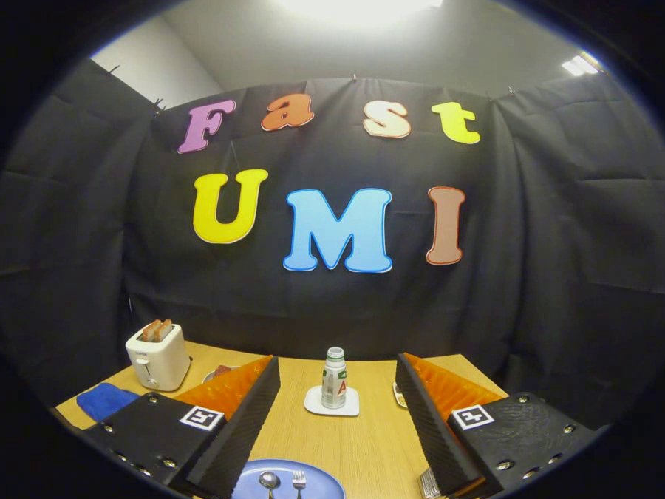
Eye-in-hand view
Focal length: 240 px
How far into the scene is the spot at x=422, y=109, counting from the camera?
around 536 mm
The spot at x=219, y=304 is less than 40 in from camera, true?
yes
